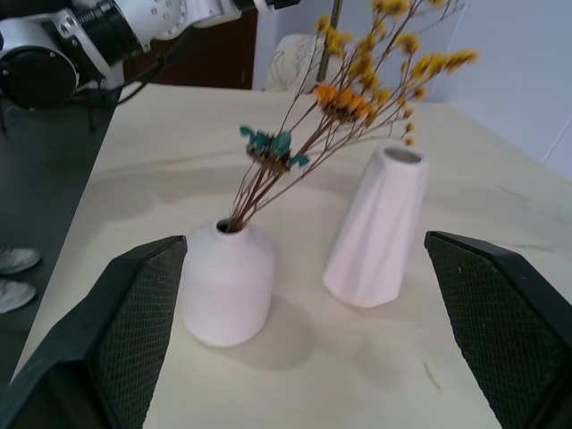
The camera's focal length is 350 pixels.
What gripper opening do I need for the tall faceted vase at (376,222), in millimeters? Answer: about 57 mm
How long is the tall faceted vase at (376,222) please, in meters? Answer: about 0.15 m
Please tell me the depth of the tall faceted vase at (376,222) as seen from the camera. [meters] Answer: about 0.28 m
